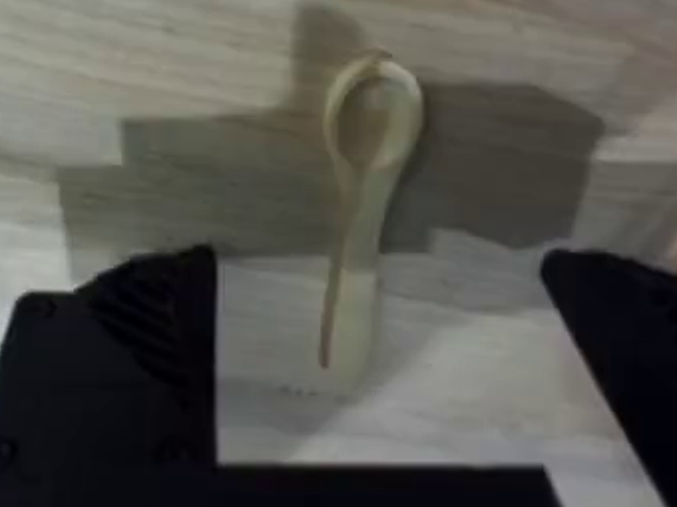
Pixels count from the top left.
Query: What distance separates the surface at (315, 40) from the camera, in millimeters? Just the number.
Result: 179
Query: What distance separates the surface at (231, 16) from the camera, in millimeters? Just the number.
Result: 171
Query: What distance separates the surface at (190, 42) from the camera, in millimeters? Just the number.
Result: 172
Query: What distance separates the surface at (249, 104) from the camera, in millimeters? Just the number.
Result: 185
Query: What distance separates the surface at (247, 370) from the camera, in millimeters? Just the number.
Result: 240
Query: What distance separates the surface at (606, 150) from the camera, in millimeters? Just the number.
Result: 214
